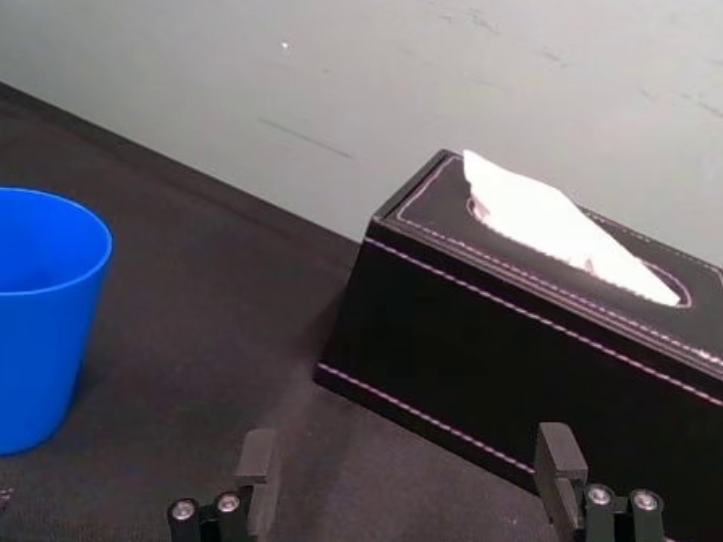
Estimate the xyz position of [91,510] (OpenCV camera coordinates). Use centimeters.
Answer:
(-9.5, 8.5, 22.7)

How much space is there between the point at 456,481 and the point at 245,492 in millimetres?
156

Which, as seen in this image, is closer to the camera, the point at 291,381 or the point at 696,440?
the point at 696,440

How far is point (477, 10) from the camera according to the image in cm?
59.3

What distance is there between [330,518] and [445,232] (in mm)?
127

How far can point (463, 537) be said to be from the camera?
266mm

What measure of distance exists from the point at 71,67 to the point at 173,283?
22.25 inches

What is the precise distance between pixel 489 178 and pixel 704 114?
366mm

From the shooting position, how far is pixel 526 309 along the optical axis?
260 mm

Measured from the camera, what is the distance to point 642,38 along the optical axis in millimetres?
554

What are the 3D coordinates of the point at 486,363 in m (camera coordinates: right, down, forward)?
(0.054, 0.040, 0.278)

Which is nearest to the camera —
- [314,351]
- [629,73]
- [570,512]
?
[570,512]

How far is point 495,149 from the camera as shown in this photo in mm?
640

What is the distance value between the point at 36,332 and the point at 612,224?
0.941ft

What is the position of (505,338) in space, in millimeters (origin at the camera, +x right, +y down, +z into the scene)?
(61, 29, 269)

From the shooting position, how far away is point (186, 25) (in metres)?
0.704

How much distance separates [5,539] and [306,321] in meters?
0.180

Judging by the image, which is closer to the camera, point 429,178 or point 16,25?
point 429,178

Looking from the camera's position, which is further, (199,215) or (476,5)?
(476,5)

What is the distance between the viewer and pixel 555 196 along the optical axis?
1.014 ft

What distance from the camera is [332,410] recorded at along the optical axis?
0.999 ft

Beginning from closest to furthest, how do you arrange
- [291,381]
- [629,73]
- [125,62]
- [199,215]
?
[291,381], [199,215], [629,73], [125,62]

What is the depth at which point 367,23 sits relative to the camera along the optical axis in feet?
2.081
